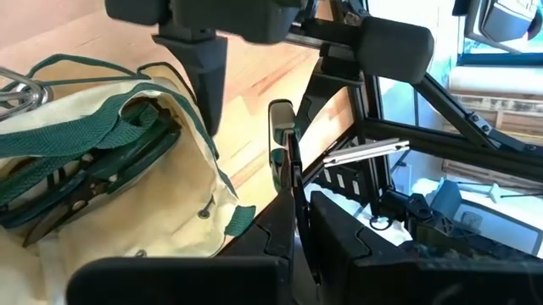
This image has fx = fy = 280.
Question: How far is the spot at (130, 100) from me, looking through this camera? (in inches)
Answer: Approximately 6.7 in.

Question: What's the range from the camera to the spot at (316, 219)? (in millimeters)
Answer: 83 mm.

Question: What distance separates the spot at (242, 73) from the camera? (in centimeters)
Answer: Maybe 35.6 cm.

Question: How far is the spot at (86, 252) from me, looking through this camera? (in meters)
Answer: About 0.220 m from the camera.

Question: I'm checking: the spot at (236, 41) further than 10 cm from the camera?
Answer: yep

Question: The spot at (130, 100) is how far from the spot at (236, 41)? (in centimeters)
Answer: Approximately 20.3 cm.

